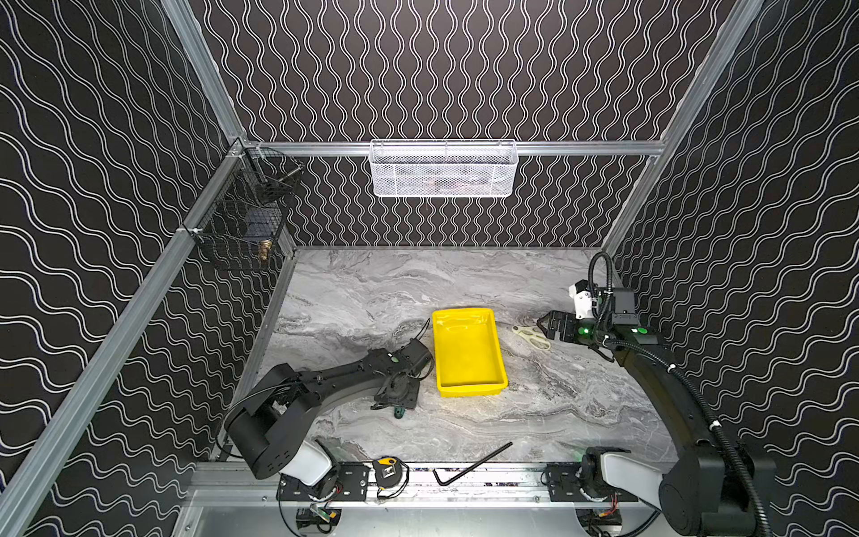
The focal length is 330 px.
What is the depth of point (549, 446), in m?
0.81
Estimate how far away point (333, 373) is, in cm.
53.0
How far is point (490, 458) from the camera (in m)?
0.79
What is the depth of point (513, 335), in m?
1.00
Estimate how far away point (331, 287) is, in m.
1.13
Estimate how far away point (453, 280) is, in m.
1.14
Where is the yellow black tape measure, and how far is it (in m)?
(388, 469), 0.750 m
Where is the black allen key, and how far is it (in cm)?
(479, 462), 78.2 cm
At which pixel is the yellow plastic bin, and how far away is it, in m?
(469, 357), 0.940 m
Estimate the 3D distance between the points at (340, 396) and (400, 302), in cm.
57.1
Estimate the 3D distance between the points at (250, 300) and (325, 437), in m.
0.48
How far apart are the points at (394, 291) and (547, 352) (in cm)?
51.0
